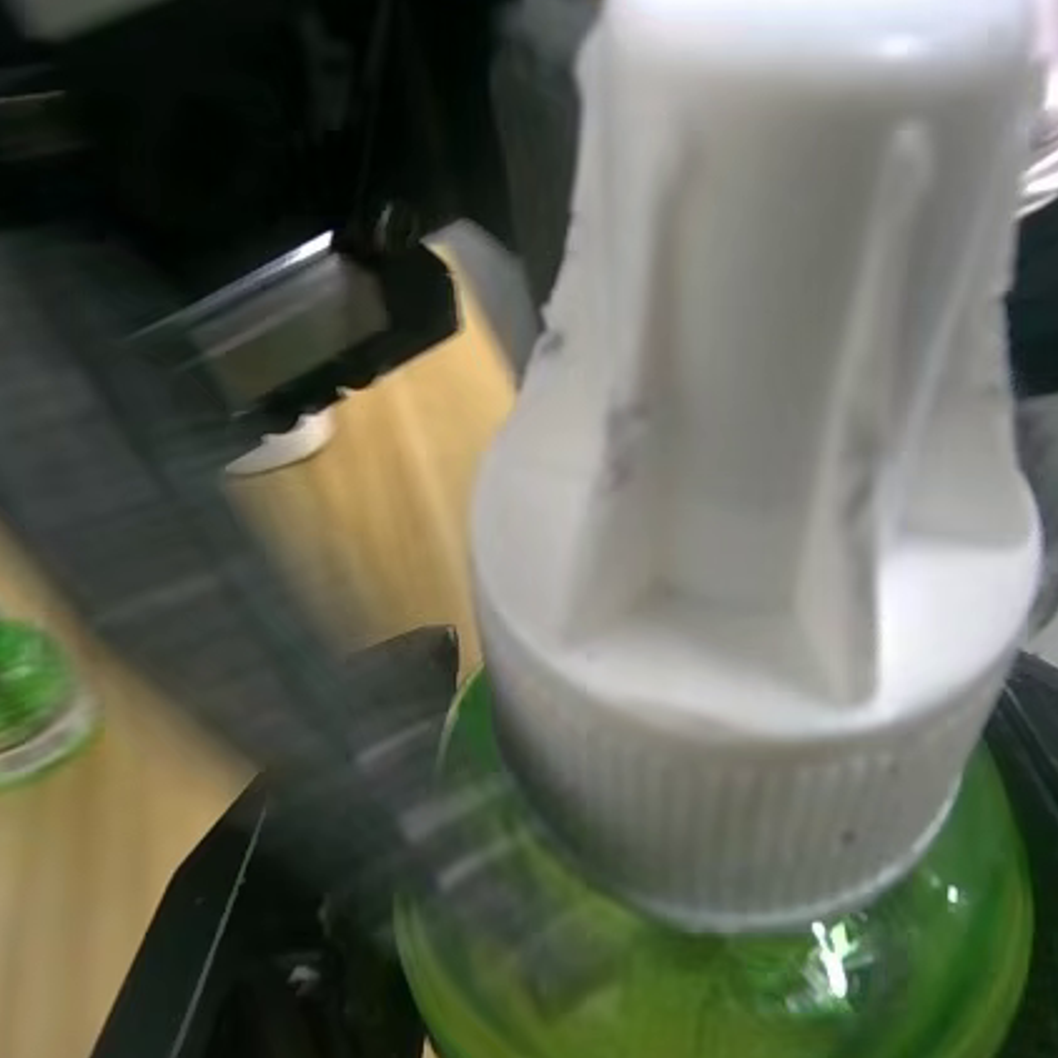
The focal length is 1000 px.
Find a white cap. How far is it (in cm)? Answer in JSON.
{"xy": [778, 364], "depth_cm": 4.9}
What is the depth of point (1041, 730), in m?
0.068
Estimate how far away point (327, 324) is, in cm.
11.6
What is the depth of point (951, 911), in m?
0.062
